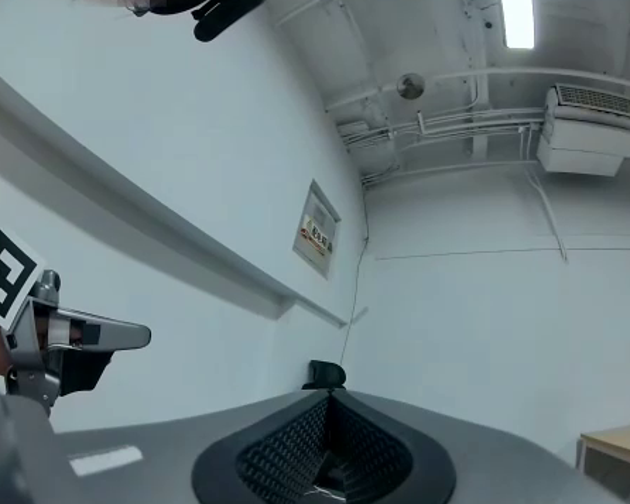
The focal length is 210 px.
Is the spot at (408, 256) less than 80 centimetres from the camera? No.
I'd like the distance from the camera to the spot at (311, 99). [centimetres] It's about 148.5 centimetres away.
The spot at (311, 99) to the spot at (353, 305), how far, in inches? Around 65.5 inches.
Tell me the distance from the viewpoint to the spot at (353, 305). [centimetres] That's 171.0 centimetres.
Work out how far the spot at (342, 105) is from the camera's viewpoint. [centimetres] Roughly 162.7 centimetres from the viewpoint.
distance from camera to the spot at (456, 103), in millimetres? 1465 millimetres.
